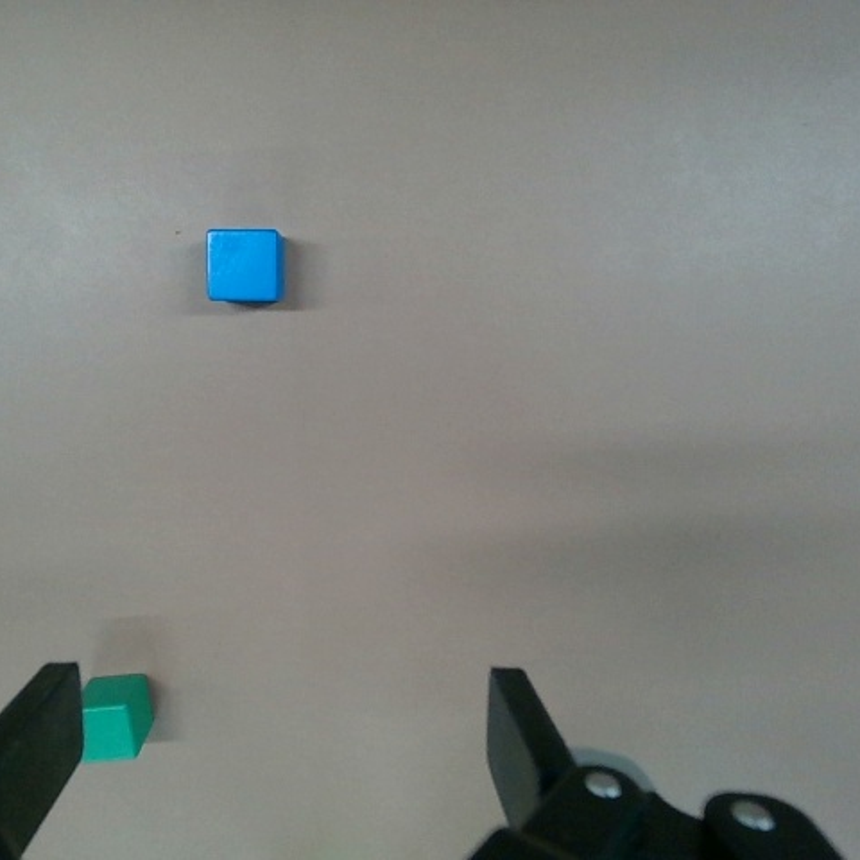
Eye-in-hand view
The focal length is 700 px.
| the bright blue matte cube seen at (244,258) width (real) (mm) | 54 |
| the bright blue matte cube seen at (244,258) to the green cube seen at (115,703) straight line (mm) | 364 |
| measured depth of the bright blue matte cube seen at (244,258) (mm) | 482 |
